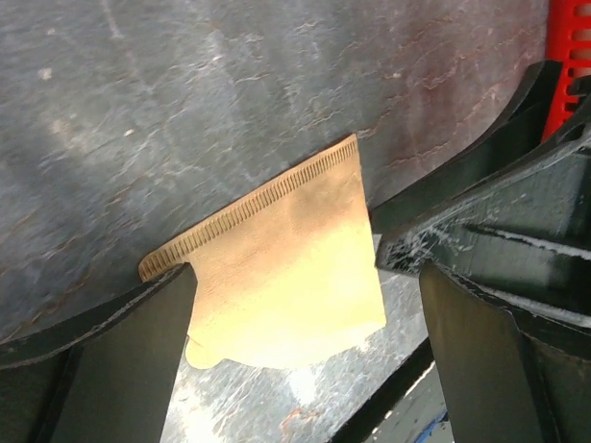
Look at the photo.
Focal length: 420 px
closer to camera: the point at (12, 265) or the point at (277, 153)? point at (12, 265)
Can you tell how far the point at (133, 68) is from the camera in centimeters? Digits only. 12.7
what depth is the point at (113, 208) at
[centimeters] Digits only. 13.2
How far away from the viewer does the point at (202, 231) sit in centimeters? Digits only. 15.4
From where this photo was taken, how far away is the point at (550, 431) in centimeters? Digits only. 6.8
